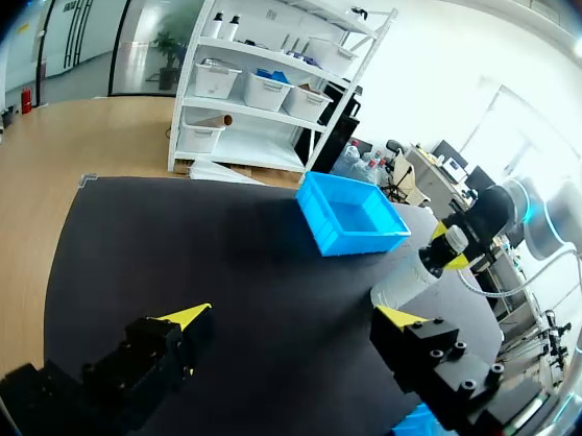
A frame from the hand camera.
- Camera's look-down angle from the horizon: 39°
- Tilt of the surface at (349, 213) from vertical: 89°
